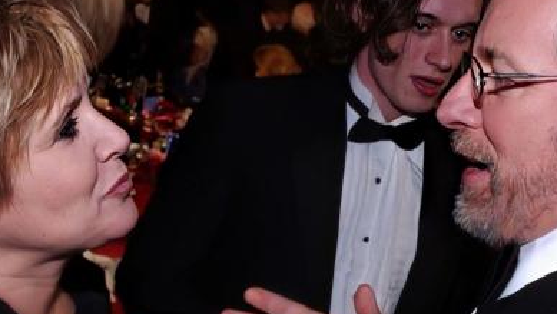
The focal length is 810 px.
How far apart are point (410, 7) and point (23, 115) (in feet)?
4.29

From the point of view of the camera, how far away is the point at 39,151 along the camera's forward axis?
1.44 m

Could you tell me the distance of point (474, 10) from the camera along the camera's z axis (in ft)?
7.92

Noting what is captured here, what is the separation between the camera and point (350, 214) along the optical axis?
2324 mm

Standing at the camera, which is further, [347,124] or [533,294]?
[347,124]

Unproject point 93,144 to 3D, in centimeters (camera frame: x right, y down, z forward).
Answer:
(-35, -2, 152)

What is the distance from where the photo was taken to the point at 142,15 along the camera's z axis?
6552mm

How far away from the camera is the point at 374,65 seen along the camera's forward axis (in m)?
2.36

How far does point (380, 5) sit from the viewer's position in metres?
2.38

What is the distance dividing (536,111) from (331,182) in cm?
82

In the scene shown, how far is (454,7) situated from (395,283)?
81 cm

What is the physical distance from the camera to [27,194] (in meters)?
1.45

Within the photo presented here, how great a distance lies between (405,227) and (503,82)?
0.92 meters

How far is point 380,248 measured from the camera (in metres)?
2.35

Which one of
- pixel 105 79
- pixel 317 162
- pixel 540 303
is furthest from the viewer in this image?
pixel 105 79

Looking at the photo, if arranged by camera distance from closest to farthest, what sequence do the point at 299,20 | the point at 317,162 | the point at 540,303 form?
the point at 540,303, the point at 317,162, the point at 299,20

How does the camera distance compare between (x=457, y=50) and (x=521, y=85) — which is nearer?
(x=521, y=85)

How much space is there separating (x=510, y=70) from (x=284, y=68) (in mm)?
4000

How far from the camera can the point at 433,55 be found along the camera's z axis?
2323mm

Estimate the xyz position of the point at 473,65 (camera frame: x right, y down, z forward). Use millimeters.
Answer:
(379, -178, 1602)

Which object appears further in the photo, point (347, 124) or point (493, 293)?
point (347, 124)

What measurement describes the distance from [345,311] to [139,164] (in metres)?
1.93

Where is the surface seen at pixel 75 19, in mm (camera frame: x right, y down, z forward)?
(-372, -251, 1498)
